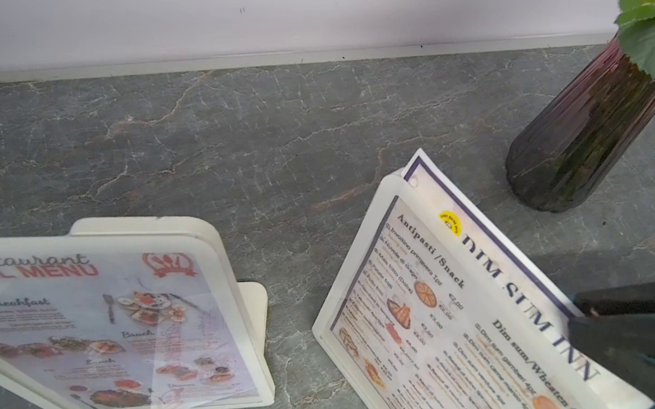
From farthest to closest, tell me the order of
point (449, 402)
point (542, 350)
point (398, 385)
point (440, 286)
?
point (398, 385), point (449, 402), point (440, 286), point (542, 350)

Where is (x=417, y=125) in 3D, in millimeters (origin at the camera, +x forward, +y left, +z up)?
(466, -115, 90)

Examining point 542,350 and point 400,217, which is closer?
point 542,350

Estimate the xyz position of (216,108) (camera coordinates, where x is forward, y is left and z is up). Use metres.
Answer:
(0.474, 0.125, 0.102)

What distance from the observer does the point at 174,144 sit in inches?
17.76

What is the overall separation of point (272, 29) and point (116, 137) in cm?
22.0

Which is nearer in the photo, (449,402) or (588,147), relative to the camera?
(449,402)

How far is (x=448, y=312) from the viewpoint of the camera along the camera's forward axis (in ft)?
0.600

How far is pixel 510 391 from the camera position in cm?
16.6

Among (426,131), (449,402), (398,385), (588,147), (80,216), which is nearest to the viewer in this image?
(449,402)

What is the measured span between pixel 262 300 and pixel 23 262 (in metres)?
0.208

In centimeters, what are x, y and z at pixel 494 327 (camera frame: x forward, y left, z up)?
(15.8, -7.7, -5.3)

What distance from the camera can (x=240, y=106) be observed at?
47.6 centimetres

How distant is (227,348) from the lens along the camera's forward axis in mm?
245

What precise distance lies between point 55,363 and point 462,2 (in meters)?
0.550

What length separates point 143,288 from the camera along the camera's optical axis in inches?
7.68

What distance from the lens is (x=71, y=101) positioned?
0.477m

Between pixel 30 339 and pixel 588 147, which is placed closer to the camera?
pixel 30 339

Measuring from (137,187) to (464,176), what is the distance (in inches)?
14.19

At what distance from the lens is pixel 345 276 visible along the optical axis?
0.256 meters

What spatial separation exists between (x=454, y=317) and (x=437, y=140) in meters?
0.313

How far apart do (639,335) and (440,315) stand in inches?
3.86

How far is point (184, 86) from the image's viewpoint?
0.488 metres
